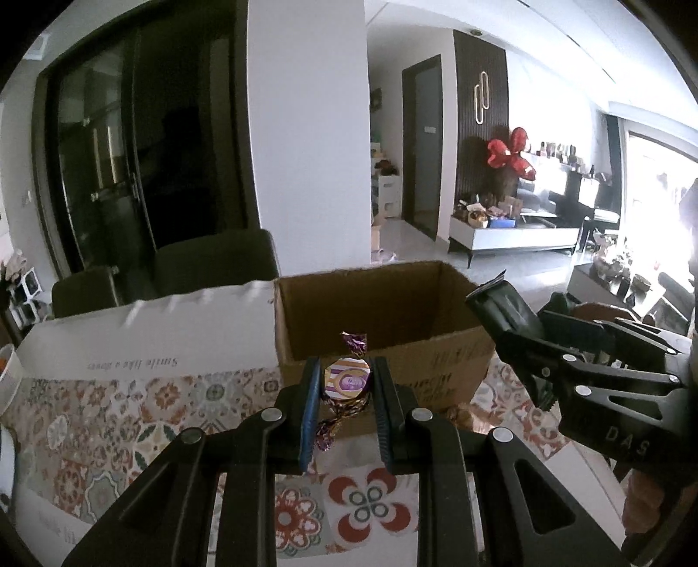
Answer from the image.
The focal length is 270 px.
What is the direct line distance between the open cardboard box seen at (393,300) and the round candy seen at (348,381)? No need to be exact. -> About 27 centimeters.
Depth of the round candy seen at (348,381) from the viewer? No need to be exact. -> About 11 centimeters.
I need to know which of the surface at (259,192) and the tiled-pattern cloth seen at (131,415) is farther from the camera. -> The surface at (259,192).
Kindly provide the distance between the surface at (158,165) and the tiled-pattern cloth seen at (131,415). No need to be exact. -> About 139 centimeters.
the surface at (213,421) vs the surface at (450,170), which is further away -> The surface at (450,170).
